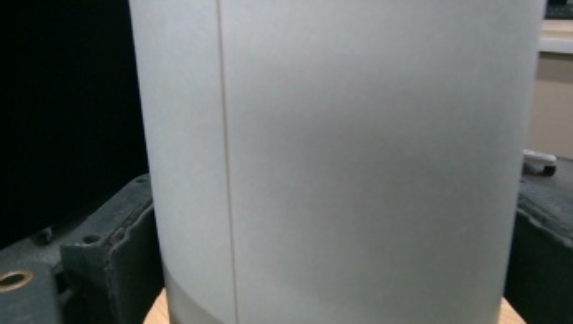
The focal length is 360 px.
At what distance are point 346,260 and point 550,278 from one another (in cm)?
4.6

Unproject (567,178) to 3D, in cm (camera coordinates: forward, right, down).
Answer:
(165.2, 131.5, 7.8)

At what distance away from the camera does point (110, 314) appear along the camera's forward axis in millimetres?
68

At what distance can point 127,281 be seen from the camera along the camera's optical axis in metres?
0.070

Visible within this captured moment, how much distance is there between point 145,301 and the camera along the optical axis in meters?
0.078

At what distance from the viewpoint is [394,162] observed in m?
0.049

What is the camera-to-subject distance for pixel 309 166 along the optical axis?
0.165 feet

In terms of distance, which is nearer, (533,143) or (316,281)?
(316,281)

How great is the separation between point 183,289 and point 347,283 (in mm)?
32

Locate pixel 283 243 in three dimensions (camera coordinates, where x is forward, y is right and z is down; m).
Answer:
(0.055, 0.000, 0.012)

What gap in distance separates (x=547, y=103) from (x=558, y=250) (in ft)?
4.641

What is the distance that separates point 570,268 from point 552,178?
1996mm

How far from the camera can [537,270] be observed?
0.072m

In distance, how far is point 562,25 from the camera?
118.9 cm

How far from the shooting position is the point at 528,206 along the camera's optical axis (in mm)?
75

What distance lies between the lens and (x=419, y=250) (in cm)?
5.4

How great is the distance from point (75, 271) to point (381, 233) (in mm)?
54

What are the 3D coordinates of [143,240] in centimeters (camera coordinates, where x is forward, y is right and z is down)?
(7.6, -3.0, 1.6)

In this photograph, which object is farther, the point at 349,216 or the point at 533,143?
the point at 533,143

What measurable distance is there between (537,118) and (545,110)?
3.9 centimetres

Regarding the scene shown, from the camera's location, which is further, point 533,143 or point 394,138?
point 533,143
